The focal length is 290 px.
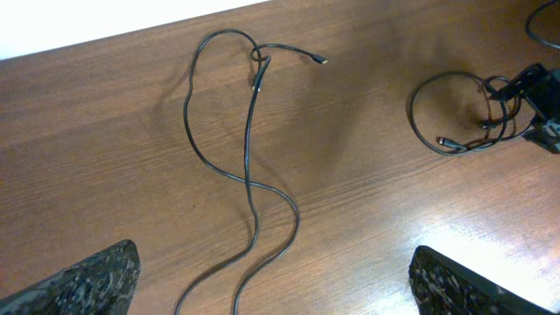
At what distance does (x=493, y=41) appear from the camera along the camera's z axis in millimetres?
619

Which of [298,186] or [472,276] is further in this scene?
[298,186]

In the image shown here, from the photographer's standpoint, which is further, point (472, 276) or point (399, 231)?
point (399, 231)

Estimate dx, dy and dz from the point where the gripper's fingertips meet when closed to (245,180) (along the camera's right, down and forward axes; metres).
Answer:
(-0.056, 0.003, 0.367)

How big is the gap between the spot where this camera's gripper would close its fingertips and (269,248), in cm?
38.0

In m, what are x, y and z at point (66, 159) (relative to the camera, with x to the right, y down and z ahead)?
(-0.337, 0.003, 0.444)

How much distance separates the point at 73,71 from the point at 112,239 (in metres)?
0.29

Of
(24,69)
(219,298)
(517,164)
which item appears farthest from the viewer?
(517,164)

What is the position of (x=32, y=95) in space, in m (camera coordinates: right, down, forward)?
(-0.403, -0.101, 0.457)

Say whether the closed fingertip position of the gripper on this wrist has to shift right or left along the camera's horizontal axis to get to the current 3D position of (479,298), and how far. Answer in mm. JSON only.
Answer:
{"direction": "right", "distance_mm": 48}

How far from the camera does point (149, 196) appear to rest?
0.45m

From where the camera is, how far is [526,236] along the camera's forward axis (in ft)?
1.73

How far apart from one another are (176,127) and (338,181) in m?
0.29

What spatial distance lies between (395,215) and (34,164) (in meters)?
0.59

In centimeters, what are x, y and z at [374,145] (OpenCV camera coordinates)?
(17.2, -2.2, 52.3)

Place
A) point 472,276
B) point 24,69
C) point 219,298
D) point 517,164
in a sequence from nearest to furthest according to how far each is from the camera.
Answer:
point 472,276 < point 219,298 < point 24,69 < point 517,164

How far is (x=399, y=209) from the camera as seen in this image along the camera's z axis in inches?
19.78

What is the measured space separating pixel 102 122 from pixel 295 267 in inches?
15.46

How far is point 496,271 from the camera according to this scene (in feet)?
1.65

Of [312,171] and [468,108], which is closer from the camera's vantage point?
[312,171]

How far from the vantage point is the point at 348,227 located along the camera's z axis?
48.3cm

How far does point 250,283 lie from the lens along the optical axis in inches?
17.41

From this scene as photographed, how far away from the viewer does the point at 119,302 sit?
0.08m

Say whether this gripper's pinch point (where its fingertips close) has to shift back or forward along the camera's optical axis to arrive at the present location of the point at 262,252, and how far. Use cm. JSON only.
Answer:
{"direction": "forward", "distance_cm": 35.9}

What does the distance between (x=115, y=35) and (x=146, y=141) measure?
20.5 centimetres

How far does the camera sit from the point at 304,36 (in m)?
0.55

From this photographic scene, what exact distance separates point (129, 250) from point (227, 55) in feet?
1.60
